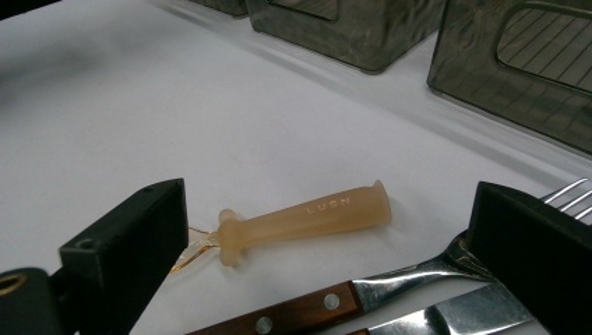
deeper of pixel (x=494, y=286) and pixel (x=346, y=52) ... pixel (x=346, y=52)
pixel (x=374, y=154) observed depth ... 171 mm
sensor-to-pixel (x=394, y=16) distance ... 196 mm
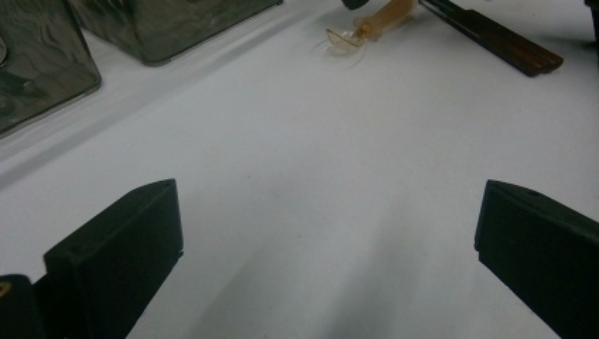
deeper of pixel (x=496, y=41) and pixel (x=375, y=218) ... pixel (x=496, y=41)
pixel (x=293, y=139) observed depth ... 176 mm
sensor-to-pixel (x=222, y=115) distance ... 181 mm
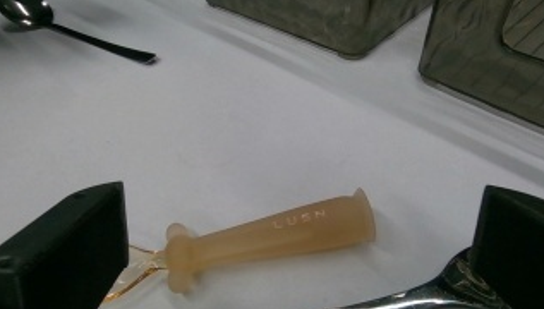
deeper of pixel (x=325, y=273) and pixel (x=318, y=98) ... pixel (x=318, y=98)
pixel (x=172, y=31) observed depth ... 276 mm
sensor-to-pixel (x=543, y=31) distance ... 224 mm
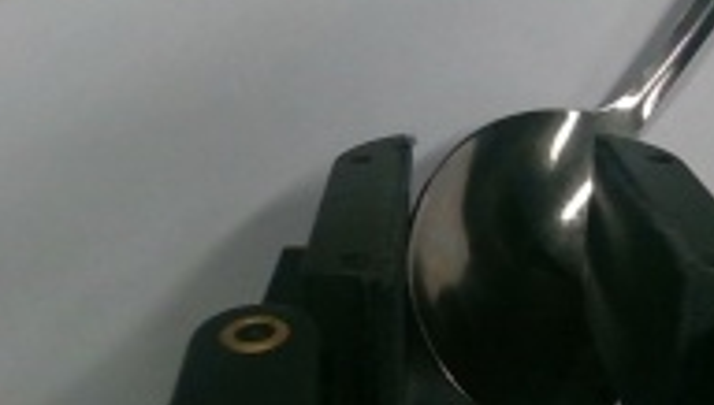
deeper of pixel (x=667, y=172) and pixel (x=221, y=20) ... pixel (x=221, y=20)
pixel (x=611, y=169) observed depth ... 90 mm
sensor-to-pixel (x=72, y=384) distance ... 109 mm
